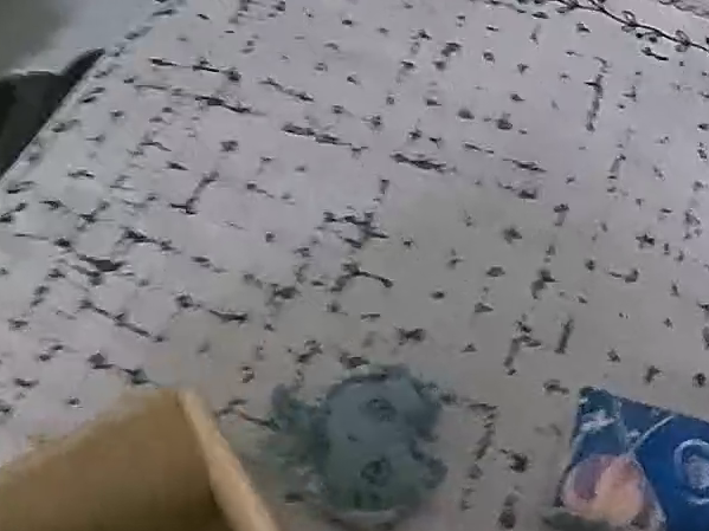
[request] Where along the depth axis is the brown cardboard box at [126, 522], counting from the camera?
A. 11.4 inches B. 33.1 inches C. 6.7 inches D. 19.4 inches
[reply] A.
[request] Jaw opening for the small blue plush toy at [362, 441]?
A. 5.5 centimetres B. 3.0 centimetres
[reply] A.
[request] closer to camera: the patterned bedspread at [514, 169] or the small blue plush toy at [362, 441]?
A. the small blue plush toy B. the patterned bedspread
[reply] A.
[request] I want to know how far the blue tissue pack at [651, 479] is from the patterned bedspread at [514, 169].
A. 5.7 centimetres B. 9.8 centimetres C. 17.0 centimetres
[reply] C.
